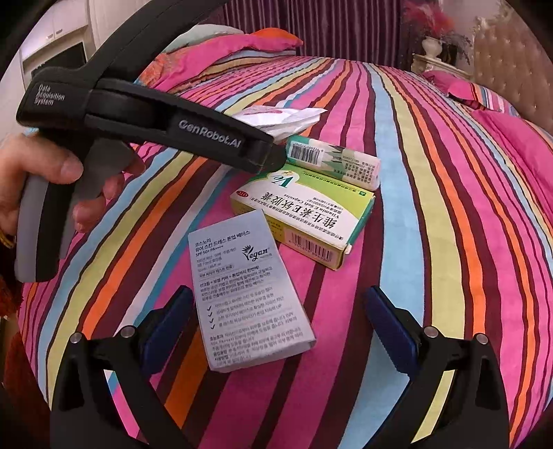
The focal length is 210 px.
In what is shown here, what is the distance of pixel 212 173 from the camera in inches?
7.90

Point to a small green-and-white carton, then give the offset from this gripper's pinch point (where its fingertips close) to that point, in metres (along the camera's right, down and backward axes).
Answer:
(332, 158), offset (0.034, -0.083, -0.005)

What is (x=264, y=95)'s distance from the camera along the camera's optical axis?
354mm

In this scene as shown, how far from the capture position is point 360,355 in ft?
0.304

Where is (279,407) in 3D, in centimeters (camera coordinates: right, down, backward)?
(0.0, 9.1, -7.9)

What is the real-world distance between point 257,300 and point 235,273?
0.018m

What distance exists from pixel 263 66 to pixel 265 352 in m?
0.941

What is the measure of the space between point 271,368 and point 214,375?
0.032 m

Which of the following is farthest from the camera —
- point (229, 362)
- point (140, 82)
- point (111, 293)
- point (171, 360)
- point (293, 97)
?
point (140, 82)

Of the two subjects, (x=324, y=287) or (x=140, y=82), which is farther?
(x=140, y=82)

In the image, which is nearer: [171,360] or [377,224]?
[171,360]

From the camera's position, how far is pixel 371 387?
0.264ft

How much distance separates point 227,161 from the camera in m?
0.088

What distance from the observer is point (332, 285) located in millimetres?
121

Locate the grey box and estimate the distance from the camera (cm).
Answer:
(249,297), 9.1 cm

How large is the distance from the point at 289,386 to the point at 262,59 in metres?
1.097

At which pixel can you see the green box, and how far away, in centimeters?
(304, 220), 12.1 centimeters

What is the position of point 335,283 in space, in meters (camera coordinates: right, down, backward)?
(0.033, 0.034, -0.121)

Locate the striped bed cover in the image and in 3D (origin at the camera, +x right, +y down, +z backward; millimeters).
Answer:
[432,241], at (117, 11, -131)

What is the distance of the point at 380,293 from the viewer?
3.82 inches

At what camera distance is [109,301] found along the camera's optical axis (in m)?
0.120
